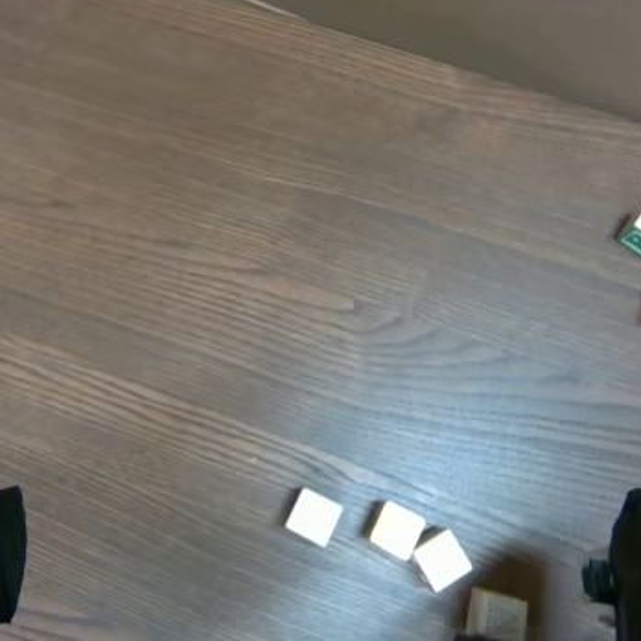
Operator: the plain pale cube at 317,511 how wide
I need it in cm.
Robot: 3.1
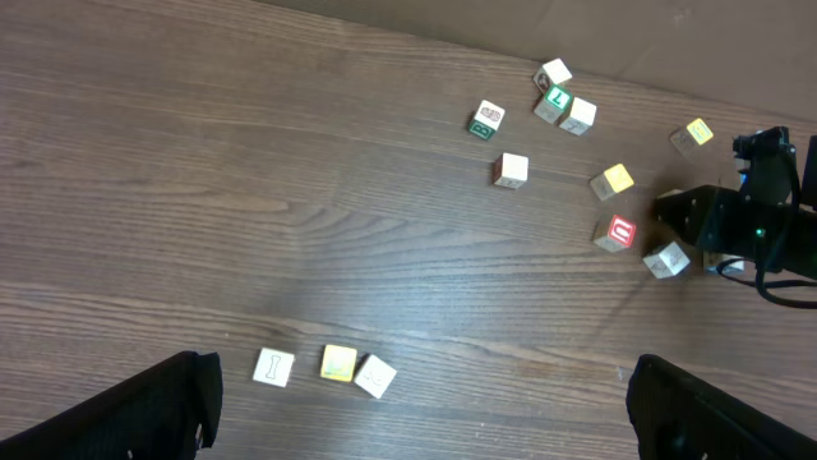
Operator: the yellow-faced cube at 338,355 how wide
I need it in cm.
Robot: 2.9
